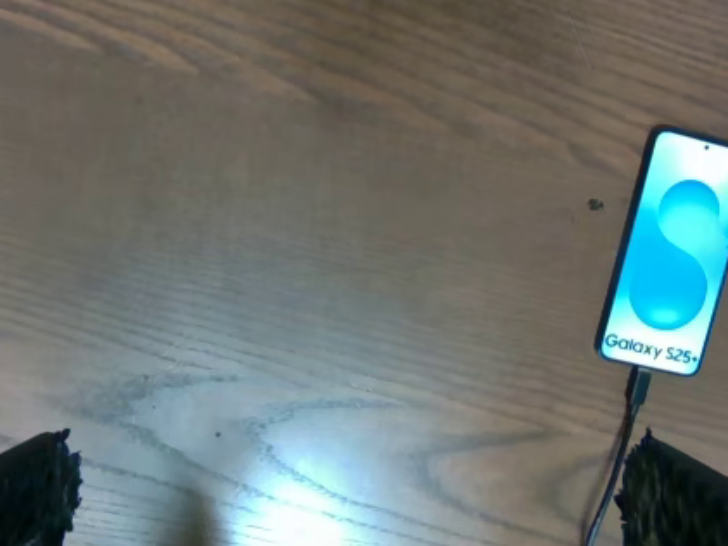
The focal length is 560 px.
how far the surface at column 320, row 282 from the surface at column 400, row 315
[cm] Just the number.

5.7

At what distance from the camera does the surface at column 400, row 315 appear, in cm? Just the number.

37.2

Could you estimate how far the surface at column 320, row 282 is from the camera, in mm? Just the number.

364

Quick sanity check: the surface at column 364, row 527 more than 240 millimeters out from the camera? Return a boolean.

True

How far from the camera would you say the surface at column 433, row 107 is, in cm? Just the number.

36.2

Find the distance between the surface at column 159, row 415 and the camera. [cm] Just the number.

36.1

